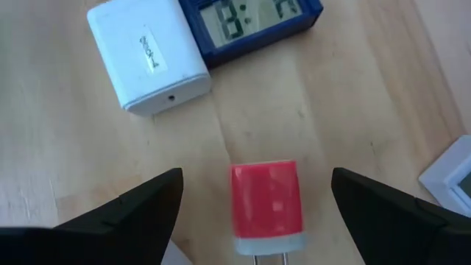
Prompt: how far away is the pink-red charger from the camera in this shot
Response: 8.5 centimeters

